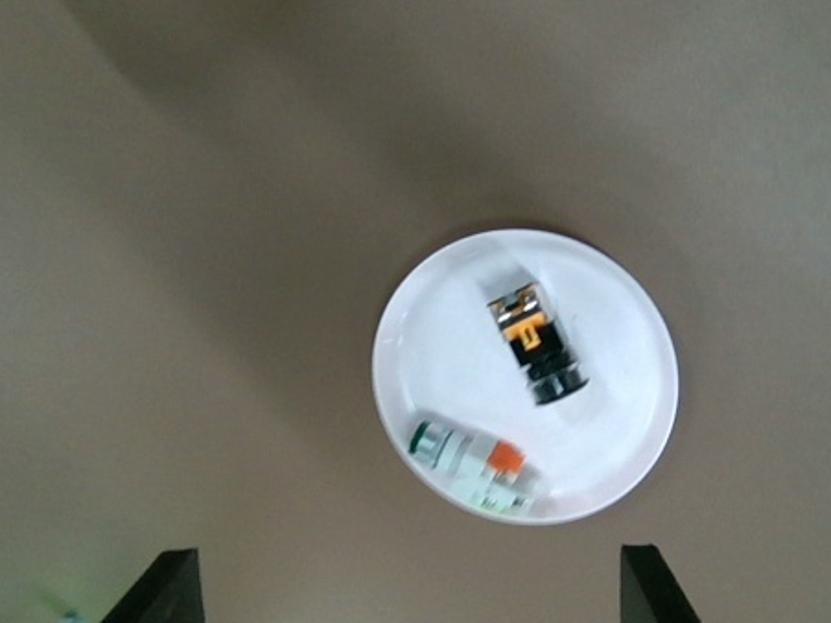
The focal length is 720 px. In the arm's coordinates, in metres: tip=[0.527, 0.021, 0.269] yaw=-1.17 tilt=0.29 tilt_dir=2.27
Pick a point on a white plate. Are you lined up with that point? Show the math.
White plate: pixel (443, 362)
Where the gripper would land: (561, 309)
Error right in the picture: about -0.073 m
Error up in the picture: about -0.037 m
Picture right, in the arm's axes = (cos(yaw), sin(yaw)) = (cos(-1.17), sin(-1.17)) = (0.390, -0.921)
Picture up, in the arm's axes = (-sin(yaw), cos(yaw)) = (0.921, 0.390)
Move = error right * picture right + error up * picture up = -0.073 * (0.390, -0.921) + (-0.037) * (0.921, 0.390) = (-0.063, 0.053) m
Target = tip + move = (0.527, 0.021) + (-0.063, 0.053) = (0.464, 0.074) m
Distance to move = sqrt((-0.063)^2 + 0.053^2) = 0.082 m
Lined up (within 0.02 m)? 0.082 >= 0.02, so no
